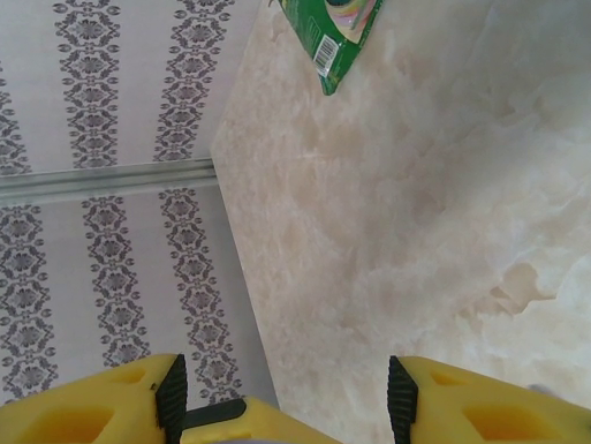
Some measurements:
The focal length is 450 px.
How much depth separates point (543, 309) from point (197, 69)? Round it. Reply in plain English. By about 37 cm.
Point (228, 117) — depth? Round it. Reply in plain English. 73 cm or so.
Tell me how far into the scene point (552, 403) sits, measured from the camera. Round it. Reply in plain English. About 7 cm from the camera.
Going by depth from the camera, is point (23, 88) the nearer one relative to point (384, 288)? No.
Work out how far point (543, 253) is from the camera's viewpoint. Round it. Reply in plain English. Close to 26 cm.
